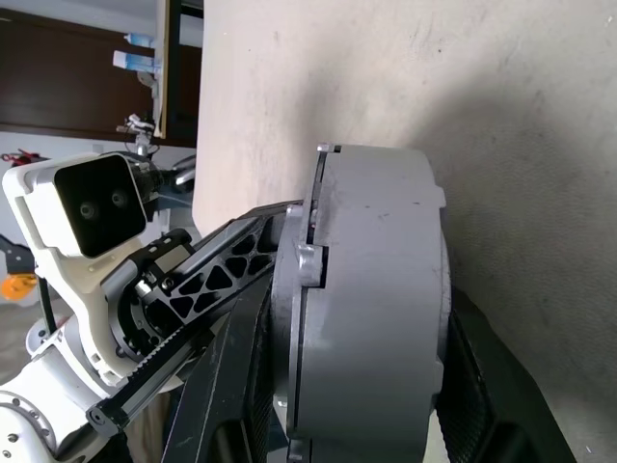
**Question:** farther from camera: point (x=490, y=104) or point (x=339, y=198)? Answer in a sentence.
**Answer:** It would be point (x=490, y=104).

**Question:** farther from camera: point (x=270, y=292) or point (x=37, y=237)? Answer in a sentence.
**Answer:** It would be point (x=37, y=237).

**Question:** farther from camera: point (x=569, y=18) or point (x=246, y=192)? Answer in a sentence.
**Answer:** It would be point (x=246, y=192).

**Question:** How far does the camera sit from point (x=524, y=187)? Answer in a sentence.
**Answer:** Its depth is about 4.0 inches.

**Question:** Between point (x=339, y=198) and point (x=246, y=192), what's the distance? Tell me briefly.
**Answer:** Around 12.6 inches, point to point.

